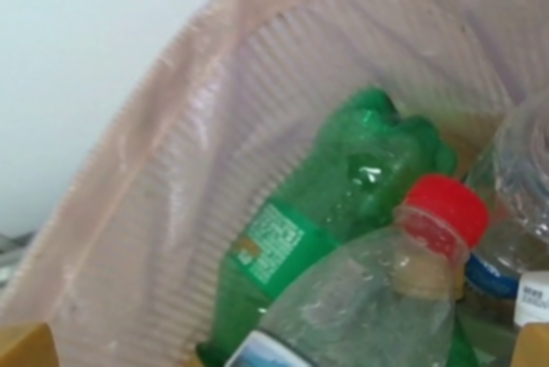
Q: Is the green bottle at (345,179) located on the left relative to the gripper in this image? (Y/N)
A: N
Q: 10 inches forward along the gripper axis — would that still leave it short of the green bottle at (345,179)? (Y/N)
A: N
